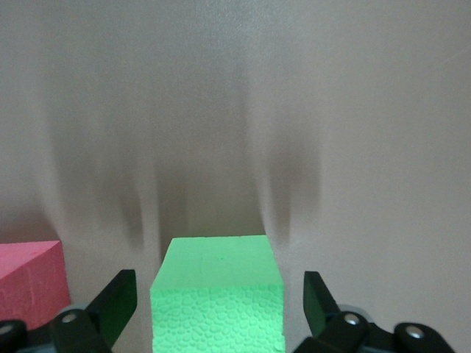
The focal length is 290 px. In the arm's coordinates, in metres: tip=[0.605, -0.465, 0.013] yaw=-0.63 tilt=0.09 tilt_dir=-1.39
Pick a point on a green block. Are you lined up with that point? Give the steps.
Green block: at (216, 290)
Spot straight below the gripper: (219, 287)
Offset right in the picture: about 0.000 m
Offset up in the picture: about 0.026 m
Picture right, in the arm's axes = (cos(yaw), sin(yaw)) = (cos(-0.63), sin(-0.63)) = (0.808, -0.589)
Picture up, in the arm's axes = (-sin(yaw), cos(yaw)) = (0.589, 0.808)
Move = offset right * picture right + offset up * picture up = 0.000 * (0.808, -0.589) + 0.026 * (0.589, 0.808) = (0.015, 0.021) m
Target = tip + move = (0.605, -0.465) + (0.015, 0.021) = (0.620, -0.444) m
Length of the move = sqrt(0.015^2 + 0.021^2) = 0.026 m
Lined up (within 0.02 m)? 0.026 >= 0.02, so no
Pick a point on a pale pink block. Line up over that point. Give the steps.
Pale pink block: at (33, 279)
Spot straight below the gripper: (219, 287)
Offset right in the picture: about -0.098 m
Offset up in the picture: about 0.014 m
Picture right, in the arm's axes = (cos(yaw), sin(yaw)) = (cos(-0.63), sin(-0.63)) = (0.808, -0.589)
Picture up, in the arm's axes = (-sin(yaw), cos(yaw)) = (0.589, 0.808)
Move = offset right * picture right + offset up * picture up = -0.098 * (0.808, -0.589) + 0.014 * (0.589, 0.808) = (-0.071, 0.069) m
Target = tip + move = (0.605, -0.465) + (-0.071, 0.069) = (0.534, -0.396) m
Length of the move = sqrt((-0.071)^2 + 0.069^2) = 0.099 m
Lined up already (within 0.02 m)? 0.099 >= 0.02, so no
